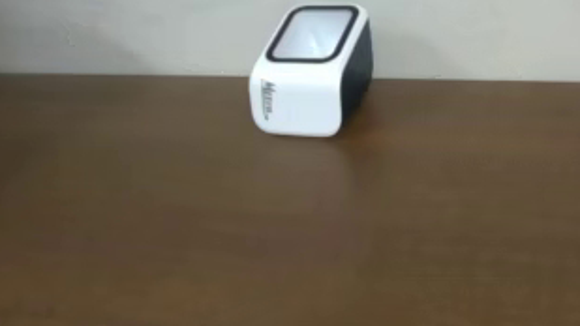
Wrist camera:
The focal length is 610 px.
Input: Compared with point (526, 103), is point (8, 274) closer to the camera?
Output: yes
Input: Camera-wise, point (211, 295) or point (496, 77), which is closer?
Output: point (211, 295)
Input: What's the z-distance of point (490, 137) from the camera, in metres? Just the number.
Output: 0.503
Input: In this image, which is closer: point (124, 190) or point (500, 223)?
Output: point (500, 223)
